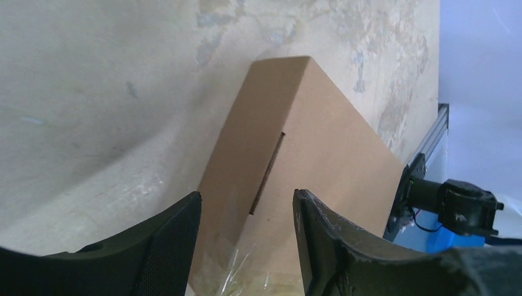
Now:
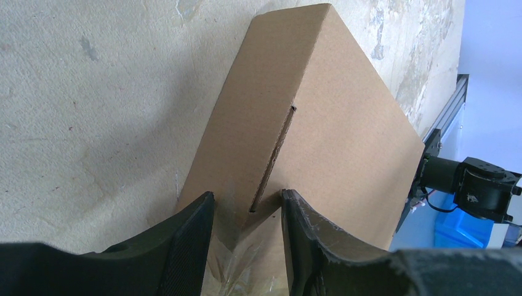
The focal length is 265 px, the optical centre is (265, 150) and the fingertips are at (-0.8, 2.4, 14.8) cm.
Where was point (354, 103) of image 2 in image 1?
[333, 130]
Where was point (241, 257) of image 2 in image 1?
[241, 251]
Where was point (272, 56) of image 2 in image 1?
[267, 94]
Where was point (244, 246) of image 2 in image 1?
[244, 242]
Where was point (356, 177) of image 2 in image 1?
[338, 193]
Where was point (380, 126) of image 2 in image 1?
[357, 147]
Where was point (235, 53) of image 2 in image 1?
[238, 90]
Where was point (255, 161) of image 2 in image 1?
[253, 174]
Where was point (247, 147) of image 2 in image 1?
[247, 164]
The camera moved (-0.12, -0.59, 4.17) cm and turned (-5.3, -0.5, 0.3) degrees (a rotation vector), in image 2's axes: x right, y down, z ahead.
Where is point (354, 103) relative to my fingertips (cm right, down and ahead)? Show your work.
Same point in image 1: (333, 130)
Lens distortion: small
Without the rotation = (333, 130) rotated by (5.3, 0.5, -0.3) degrees = (336, 105)
Shift in x = 336 - 354 = -18 px
Pixels from centre = 336 - 265 = 71 px
Depth = (focal length × move right - pixels from centre × move ahead) / shift = (265 × (-0.12) - 71 × 4.17) / (-18) = (-31.8 - 296.07) / (-18) = -327.87 / (-18) = 18.2 cm
Right of the camera = (x - centre x) × depth / focal length = (354 - 265) × 18.2 / 265 = 6.1 cm
Down from the camera = (y - centre y) × depth / focal length = (103 - 150) × 18.2 / 265 = -3.2 cm
Offset = (right, down, depth) - fingertips = (6.1, -3.2, 18.2) - (-0.8, 2.4, 14.8) = (6.9, -5.6, 3.4) cm
Would closing now pinch that exact spot? no
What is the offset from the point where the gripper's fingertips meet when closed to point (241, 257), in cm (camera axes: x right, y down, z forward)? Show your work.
Same point in image 1: (241, 251)
Lens distortion: small
Without the rotation = (241, 251) rotated by (5.3, 0.5, -0.3) degrees = (244, 224)
Shift in y = 224 - 257 = -33 px
Pixels from centre = 224 - 150 = 74 px
Depth = (focal length × move down - pixels from centre × move ahead) / shift = (265 × (-0.59) - 74 × 4.17) / (-33) = (-156.35 - 308.58) / (-33) = -464.93 / (-33) = 14.1 cm
Right of the camera = (x - centre x) × depth / focal length = (241 - 265) × 14.1 / 265 = -1.3 cm
Down from the camera = (y - centre y) × depth / focal length = (257 - 150) × 14.1 / 265 = 5.7 cm
Offset = (right, down, depth) - fingertips = (-1.3, 5.7, 14.1) - (-0.8, 2.4, 14.8) = (-0.5, 3.3, -0.7) cm
Would closing now pinch that exact spot? maybe
